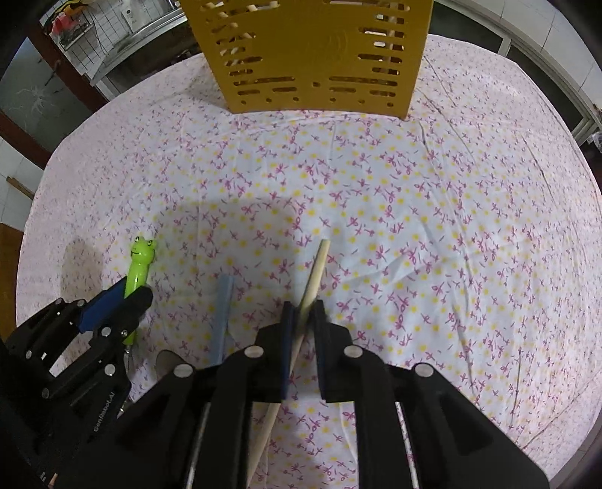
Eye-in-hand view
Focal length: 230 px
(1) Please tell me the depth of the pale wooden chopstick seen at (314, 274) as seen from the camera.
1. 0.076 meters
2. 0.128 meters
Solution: 2. 0.128 meters
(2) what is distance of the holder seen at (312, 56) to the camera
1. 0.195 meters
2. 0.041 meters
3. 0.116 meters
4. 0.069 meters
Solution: 3. 0.116 meters
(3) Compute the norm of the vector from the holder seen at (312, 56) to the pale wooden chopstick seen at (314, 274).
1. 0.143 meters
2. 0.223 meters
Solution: 1. 0.143 meters
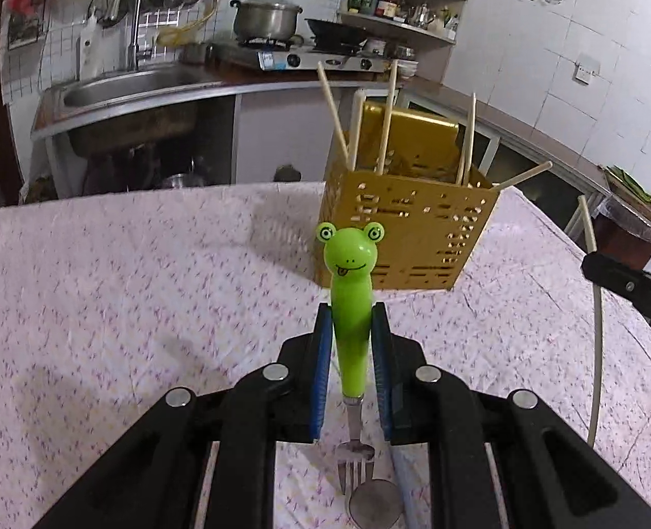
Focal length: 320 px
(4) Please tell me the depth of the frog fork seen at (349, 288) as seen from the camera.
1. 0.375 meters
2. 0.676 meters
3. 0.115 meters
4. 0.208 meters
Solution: 3. 0.115 meters
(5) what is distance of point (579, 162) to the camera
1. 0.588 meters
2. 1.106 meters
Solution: 2. 1.106 meters
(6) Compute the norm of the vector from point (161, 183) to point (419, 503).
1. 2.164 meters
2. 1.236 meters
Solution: 2. 1.236 meters
